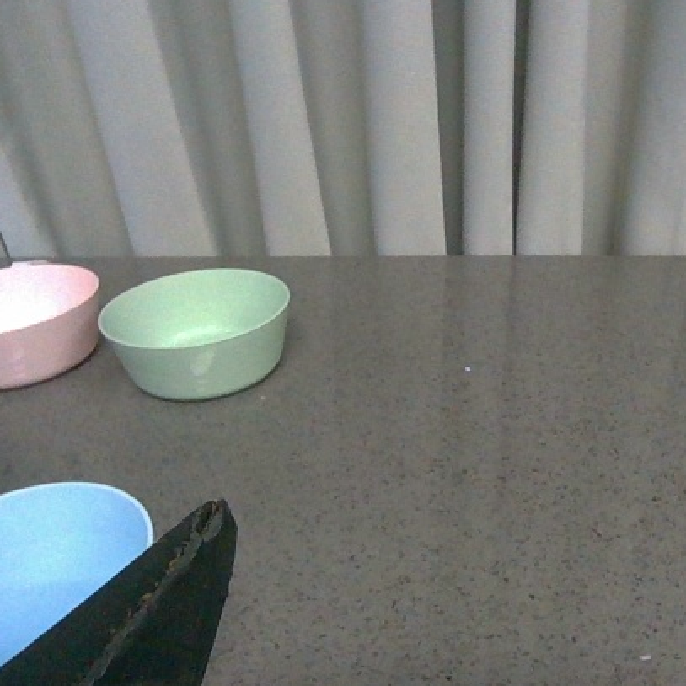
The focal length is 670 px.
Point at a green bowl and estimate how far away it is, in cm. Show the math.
Location: (213, 356)
Opposite edges: (110, 343), (283, 327)
Span in the image = √((283 - 110)² + (343 - 327)²) = 174 px
Real span ≈ 10.0 cm
Distance = focal length · real span / span in the image = 670 · 10.0 / 174 = 38.5 cm
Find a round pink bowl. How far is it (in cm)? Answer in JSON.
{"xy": [24, 343], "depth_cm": 40.8}
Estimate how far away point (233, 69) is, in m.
0.560
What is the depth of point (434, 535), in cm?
31.1
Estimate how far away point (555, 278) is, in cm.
57.3
